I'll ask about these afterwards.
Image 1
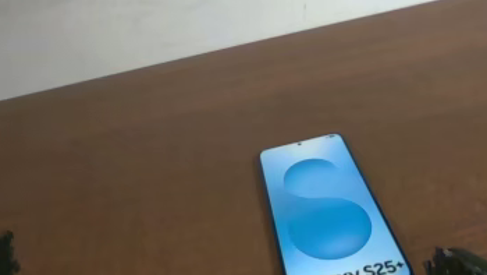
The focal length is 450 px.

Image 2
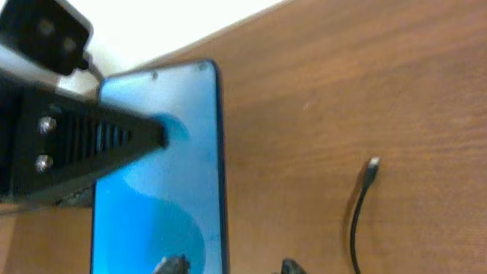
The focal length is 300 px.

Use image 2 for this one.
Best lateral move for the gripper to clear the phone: right.
